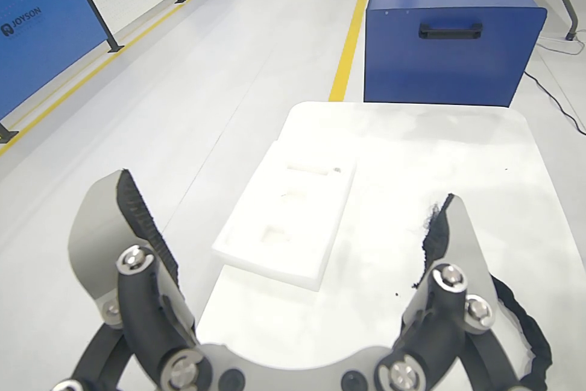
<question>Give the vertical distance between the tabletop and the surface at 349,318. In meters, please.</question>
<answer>Its height is 0.000 m.</answer>
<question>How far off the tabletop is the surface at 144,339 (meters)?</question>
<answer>Its height is 0.400 m.</answer>
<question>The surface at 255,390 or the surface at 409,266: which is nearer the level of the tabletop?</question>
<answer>It's the surface at 409,266.</answer>
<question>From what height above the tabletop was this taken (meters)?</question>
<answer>The camera is at 0.472 m.</answer>
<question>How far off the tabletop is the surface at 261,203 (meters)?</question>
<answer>It's 0.035 m up.</answer>
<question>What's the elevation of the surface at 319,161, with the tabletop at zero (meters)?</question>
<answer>Its height is 0.037 m.</answer>
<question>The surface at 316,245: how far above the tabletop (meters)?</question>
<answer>Its height is 0.039 m.</answer>
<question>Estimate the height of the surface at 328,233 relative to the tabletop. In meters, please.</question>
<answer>It's 0.043 m up.</answer>
